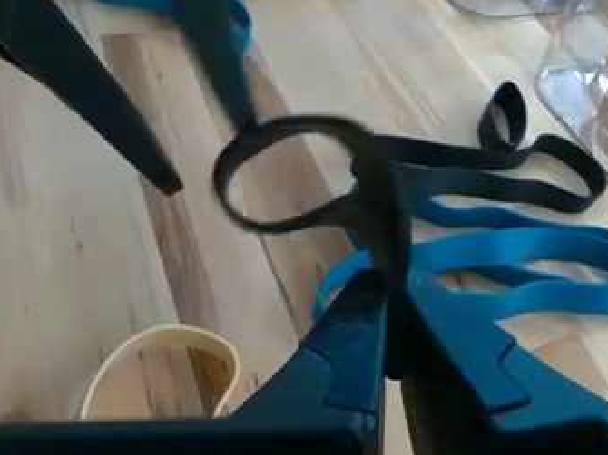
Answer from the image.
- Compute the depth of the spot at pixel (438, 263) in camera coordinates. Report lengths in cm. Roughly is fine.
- That's 27 centimeters.
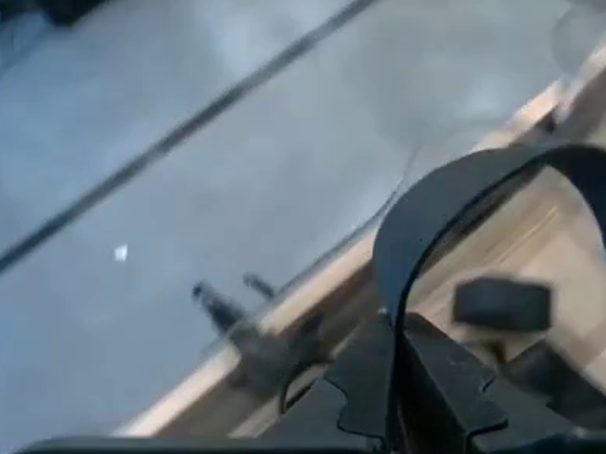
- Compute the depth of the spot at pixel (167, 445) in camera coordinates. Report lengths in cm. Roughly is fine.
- That's 4 centimeters.
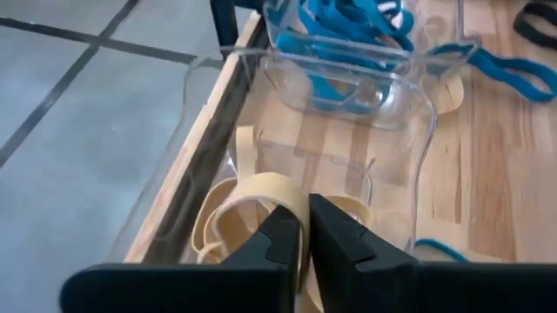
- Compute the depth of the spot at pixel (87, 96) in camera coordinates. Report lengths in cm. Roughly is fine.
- That's 145 centimeters.
